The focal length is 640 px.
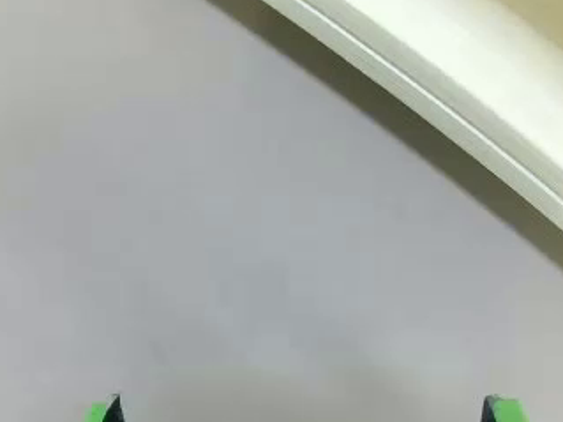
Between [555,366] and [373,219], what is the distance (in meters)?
0.106

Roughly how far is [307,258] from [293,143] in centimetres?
4.9

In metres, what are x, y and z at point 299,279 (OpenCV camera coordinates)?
(0.007, 0.028, 0.257)

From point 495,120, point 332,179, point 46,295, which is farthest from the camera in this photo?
point 332,179

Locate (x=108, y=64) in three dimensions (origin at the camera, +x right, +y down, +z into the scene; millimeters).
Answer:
(-74, -63, 265)

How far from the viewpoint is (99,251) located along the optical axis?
25.0 cm

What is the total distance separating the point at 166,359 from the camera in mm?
245

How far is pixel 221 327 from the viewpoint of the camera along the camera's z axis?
250 mm

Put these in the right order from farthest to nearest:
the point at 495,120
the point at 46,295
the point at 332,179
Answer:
the point at 332,179 → the point at 46,295 → the point at 495,120

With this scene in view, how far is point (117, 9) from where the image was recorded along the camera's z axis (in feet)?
0.887

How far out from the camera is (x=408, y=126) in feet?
0.903

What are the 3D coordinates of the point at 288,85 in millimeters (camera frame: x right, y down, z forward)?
(3, -54, 273)

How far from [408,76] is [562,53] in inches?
2.28

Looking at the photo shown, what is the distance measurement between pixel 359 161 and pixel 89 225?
115 mm

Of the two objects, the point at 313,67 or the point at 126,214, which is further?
the point at 313,67

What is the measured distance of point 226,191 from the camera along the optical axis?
260 mm

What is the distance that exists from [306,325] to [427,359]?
53 mm

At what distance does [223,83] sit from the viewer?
26.9cm

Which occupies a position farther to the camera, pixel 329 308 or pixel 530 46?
pixel 329 308

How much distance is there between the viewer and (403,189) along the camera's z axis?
0.269 metres

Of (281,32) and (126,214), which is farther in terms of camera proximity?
(281,32)

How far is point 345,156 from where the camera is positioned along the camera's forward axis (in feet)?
0.884

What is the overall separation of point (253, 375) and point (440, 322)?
81 mm
